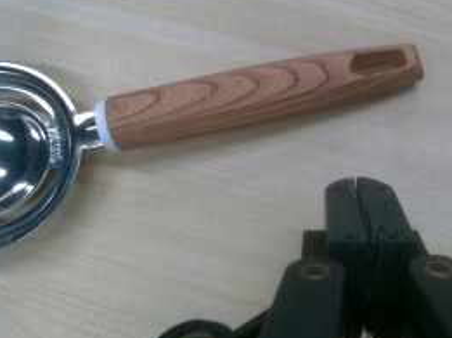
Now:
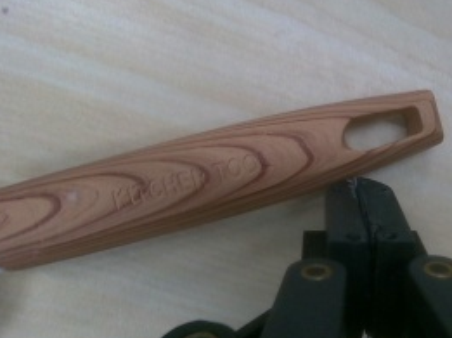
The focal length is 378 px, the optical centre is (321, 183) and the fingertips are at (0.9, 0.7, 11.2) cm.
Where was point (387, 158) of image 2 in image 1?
[382, 83]
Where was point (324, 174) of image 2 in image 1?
[338, 89]
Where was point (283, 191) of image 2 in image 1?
[308, 100]
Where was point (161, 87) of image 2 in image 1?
[223, 36]
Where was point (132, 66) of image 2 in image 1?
[201, 24]
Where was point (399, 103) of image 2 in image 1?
[390, 47]
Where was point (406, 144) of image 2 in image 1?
[395, 73]
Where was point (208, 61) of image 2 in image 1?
[251, 19]
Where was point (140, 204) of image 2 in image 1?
[212, 99]
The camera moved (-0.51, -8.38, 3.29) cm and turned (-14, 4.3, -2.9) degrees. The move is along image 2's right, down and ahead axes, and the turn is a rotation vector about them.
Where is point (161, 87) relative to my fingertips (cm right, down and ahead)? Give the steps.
Same point in image 1: (223, 36)
Lens distortion: small
With the camera's turn undone = (223, 36) rotated by (14, -4.3, 2.9) degrees = (187, -96)
Disparity in y = -96 - 87 = -183 px
Pixels from centre = -96 - 183 = -279 px
Depth = (focal length × move down - pixels from centre × move ahead) / disparity = (378 × (-8.38) - (-279) × 3.29) / (-183) = (-3167.64 - (-917.91)) / (-183) = -2249.73 / (-183) = 12.3 cm
Right of the camera = (x - centre x) × depth / focal length = (161 - 321) × 12.3 / 378 = -5.2 cm
Down from the camera = (y - centre y) × depth / focal length = (87 - 183) × 12.3 / 378 = -3.1 cm
Offset = (right, down, depth) - fingertips = (-5.2, -3.1, 12.3) - (0.9, 0.7, 11.2) = (-6.1, -3.8, 1.1) cm
If I closed now, would that point be between the fingertips? no
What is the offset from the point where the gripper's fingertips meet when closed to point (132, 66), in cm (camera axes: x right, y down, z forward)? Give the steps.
Same point in image 1: (201, 24)
Lens distortion: small
With the camera's turn undone = (201, 24) rotated by (14, -4.3, 2.9) degrees = (160, -115)
Disparity in y = -115 - 66 = -181 px
Pixels from centre = -115 - 183 = -298 px
Depth = (focal length × move down - pixels from centre × move ahead) / disparity = (378 × (-8.38) - (-298) × 3.29) / (-181) = (-3167.64 - (-980.42)) / (-181) = -2187.22 / (-181) = 12.1 cm
Right of the camera = (x - centre x) × depth / focal length = (132 - 321) × 12.1 / 378 = -6.0 cm
Down from the camera = (y - centre y) × depth / focal length = (66 - 183) × 12.1 / 378 = -3.7 cm
Offset = (right, down, depth) - fingertips = (-6.0, -3.7, 12.1) - (0.9, 0.7, 11.2) = (-6.9, -4.4, 0.9) cm
If I closed now, would that point be between the fingertips? no
